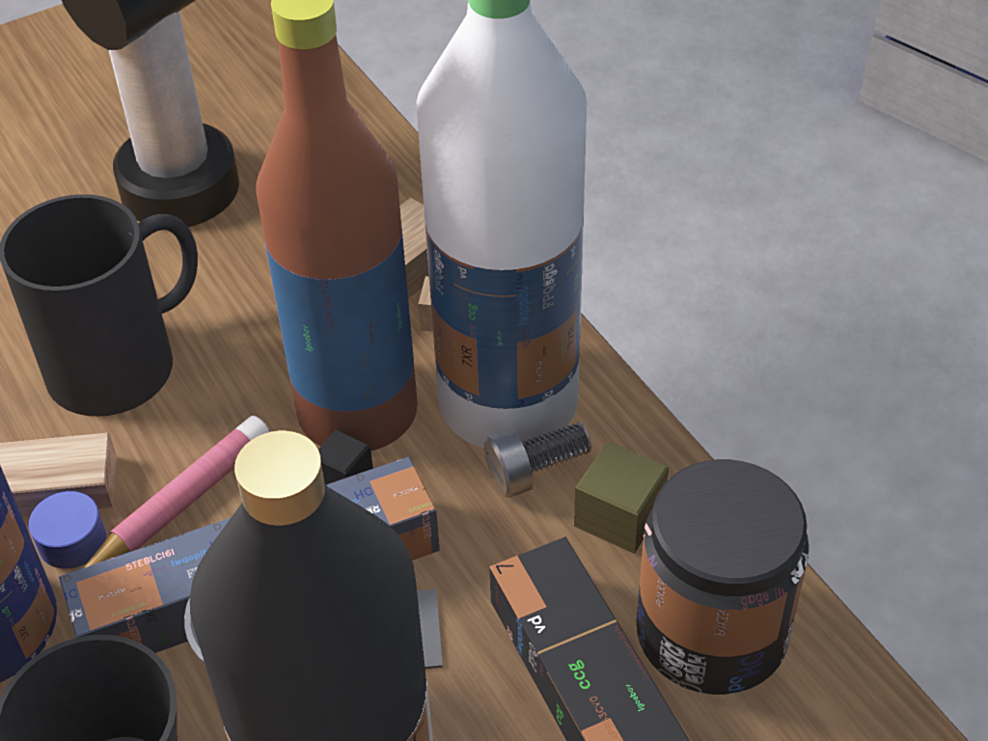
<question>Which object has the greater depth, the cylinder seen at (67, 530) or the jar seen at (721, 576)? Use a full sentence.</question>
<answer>Of the cylinder seen at (67, 530) and the jar seen at (721, 576), the one sitting further away is the cylinder.</answer>
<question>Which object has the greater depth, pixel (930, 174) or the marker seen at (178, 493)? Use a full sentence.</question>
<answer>Of pixel (930, 174) and the marker seen at (178, 493), the one sitting further away is pixel (930, 174).</answer>
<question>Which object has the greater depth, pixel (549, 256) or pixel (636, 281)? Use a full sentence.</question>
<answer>Of pixel (549, 256) and pixel (636, 281), the one sitting further away is pixel (636, 281).</answer>
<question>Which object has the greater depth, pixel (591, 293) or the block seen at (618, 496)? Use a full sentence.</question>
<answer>Of pixel (591, 293) and the block seen at (618, 496), the one sitting further away is pixel (591, 293).</answer>
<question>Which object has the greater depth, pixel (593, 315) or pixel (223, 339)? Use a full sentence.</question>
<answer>Of pixel (593, 315) and pixel (223, 339), the one sitting further away is pixel (593, 315).</answer>
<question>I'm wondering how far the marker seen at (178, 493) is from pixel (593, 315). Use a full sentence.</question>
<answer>The distance of pixel (593, 315) from the marker seen at (178, 493) is about 125.0 cm.</answer>
